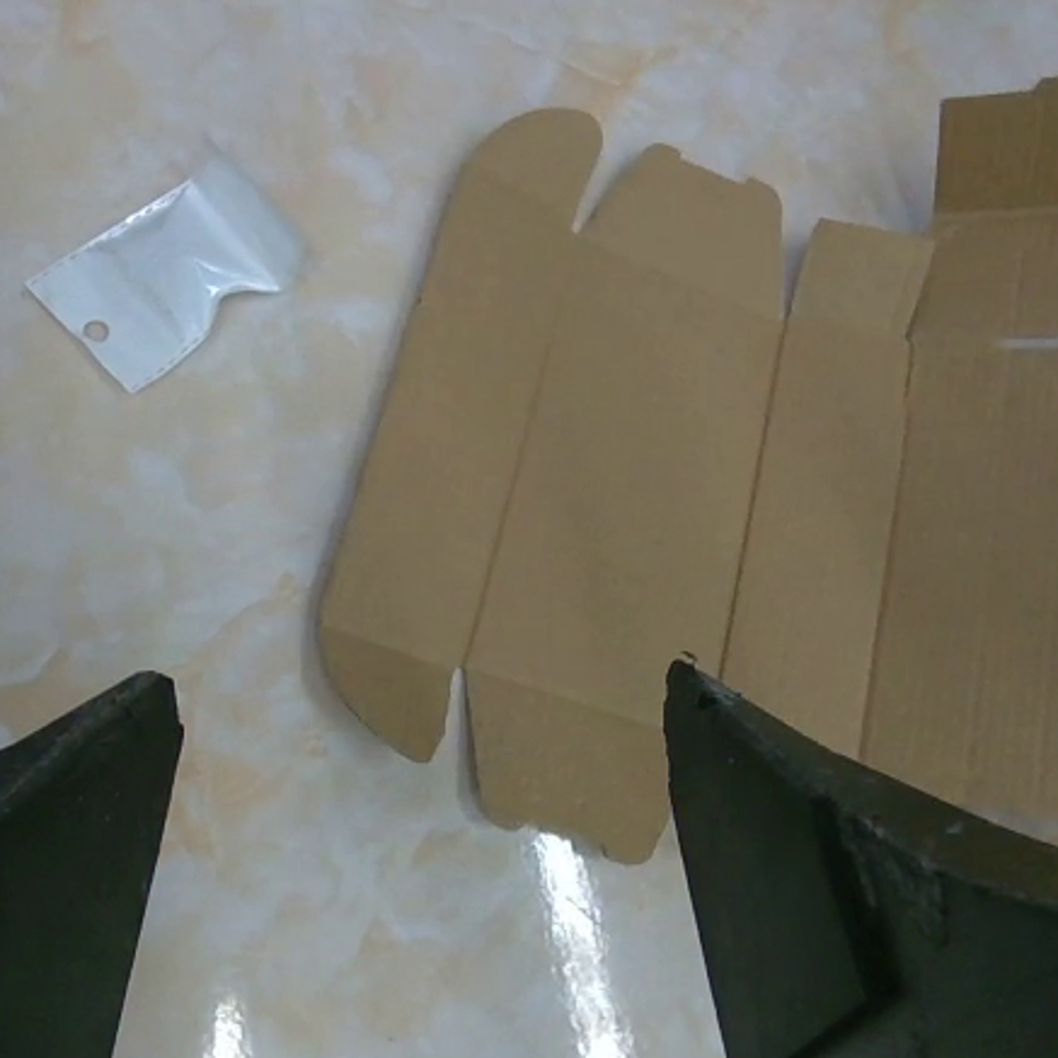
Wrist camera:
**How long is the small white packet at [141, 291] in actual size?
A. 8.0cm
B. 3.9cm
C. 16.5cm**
A

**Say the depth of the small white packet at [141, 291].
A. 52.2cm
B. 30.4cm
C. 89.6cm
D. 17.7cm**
B

